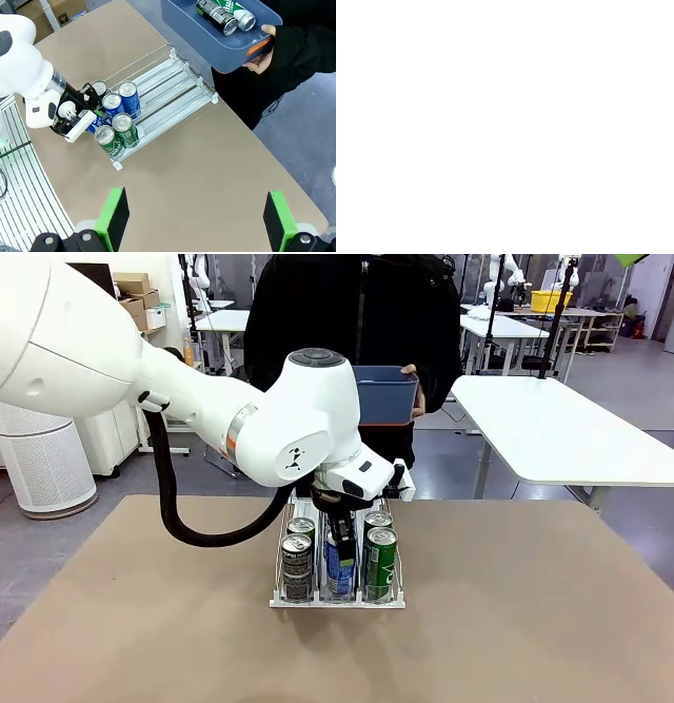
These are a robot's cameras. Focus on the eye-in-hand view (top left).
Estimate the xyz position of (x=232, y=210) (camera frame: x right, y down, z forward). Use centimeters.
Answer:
(17.4, 23.2, 67.1)

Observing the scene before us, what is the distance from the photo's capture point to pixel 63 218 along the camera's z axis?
81.4 cm

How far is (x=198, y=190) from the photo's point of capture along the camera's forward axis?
0.701 meters

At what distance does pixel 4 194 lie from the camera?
84.9cm

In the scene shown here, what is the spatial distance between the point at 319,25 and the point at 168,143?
1.758 feet

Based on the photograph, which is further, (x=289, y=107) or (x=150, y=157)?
(x=289, y=107)

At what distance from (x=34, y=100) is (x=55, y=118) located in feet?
0.223

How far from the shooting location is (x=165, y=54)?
893mm

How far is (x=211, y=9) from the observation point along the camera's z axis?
600 millimetres

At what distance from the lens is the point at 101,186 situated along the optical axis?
721mm

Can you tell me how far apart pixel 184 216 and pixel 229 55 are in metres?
0.434

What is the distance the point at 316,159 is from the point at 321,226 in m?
1.170

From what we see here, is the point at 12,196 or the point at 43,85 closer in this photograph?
the point at 43,85

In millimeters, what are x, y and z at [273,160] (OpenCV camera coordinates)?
(313, 104, 720)

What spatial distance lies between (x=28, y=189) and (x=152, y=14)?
1.834 m

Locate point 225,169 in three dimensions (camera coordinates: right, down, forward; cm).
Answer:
(16.4, 12.4, 72.0)

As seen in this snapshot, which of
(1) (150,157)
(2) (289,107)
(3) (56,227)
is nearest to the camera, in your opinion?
(1) (150,157)

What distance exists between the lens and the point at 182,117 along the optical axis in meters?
0.788

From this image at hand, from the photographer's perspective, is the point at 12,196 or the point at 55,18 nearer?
the point at 12,196

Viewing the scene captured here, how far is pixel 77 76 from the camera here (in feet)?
2.880

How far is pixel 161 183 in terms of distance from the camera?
71.5cm

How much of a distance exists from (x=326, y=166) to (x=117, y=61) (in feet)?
5.191

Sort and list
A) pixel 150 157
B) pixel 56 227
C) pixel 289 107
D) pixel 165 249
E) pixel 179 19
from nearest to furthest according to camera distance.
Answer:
1. pixel 179 19
2. pixel 165 249
3. pixel 150 157
4. pixel 56 227
5. pixel 289 107
